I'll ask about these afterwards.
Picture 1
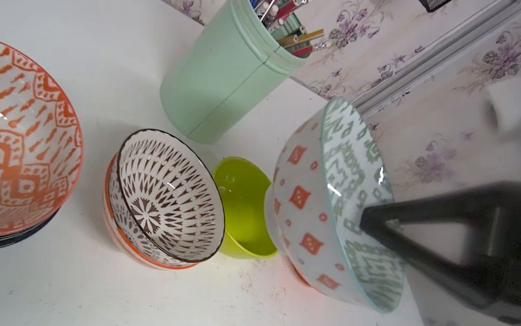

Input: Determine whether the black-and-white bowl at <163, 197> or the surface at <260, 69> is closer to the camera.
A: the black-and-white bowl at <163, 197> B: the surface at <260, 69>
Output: A
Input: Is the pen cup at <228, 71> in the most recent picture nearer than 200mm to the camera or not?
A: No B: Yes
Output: A
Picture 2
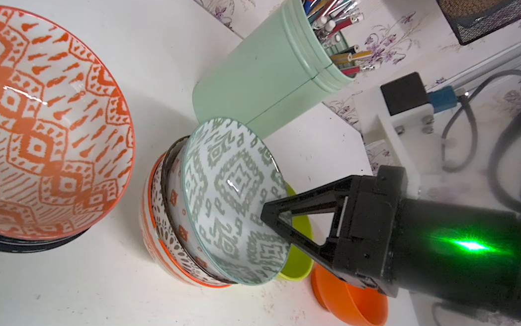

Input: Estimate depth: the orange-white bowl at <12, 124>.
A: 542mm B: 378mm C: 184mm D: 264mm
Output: C
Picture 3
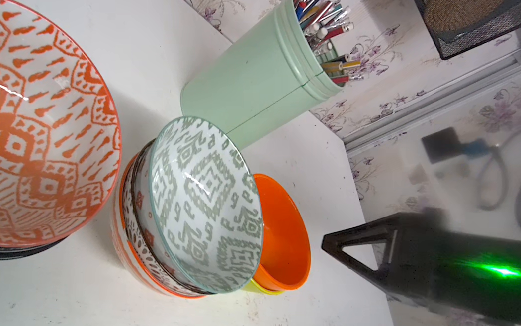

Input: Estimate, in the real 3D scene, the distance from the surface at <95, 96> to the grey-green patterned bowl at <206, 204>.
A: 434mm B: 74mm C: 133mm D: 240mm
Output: C
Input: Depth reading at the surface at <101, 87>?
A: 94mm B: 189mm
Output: B
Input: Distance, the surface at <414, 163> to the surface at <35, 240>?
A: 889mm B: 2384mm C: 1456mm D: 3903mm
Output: A
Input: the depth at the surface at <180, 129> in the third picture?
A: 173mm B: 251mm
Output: B
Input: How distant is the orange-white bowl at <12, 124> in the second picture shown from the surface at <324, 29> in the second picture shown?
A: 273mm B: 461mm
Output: A
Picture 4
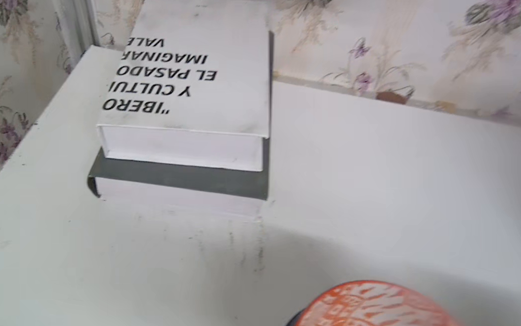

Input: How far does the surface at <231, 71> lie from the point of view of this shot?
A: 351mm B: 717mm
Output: A
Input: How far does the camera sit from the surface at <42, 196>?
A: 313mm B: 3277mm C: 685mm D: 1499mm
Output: A
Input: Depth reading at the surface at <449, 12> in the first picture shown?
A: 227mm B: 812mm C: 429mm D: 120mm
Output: B
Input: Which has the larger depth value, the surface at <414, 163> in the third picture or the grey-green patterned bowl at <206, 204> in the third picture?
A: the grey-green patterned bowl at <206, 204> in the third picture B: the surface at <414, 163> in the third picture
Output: B
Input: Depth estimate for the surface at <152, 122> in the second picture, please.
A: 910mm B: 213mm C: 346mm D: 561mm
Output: C
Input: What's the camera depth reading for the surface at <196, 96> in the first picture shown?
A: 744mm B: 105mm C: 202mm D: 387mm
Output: D
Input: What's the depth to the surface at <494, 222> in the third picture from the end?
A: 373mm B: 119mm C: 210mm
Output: C
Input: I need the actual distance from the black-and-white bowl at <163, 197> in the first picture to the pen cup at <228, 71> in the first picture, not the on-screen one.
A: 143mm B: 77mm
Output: A
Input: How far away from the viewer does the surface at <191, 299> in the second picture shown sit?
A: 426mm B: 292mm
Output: B
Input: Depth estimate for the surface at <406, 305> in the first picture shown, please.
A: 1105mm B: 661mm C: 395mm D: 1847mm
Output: B
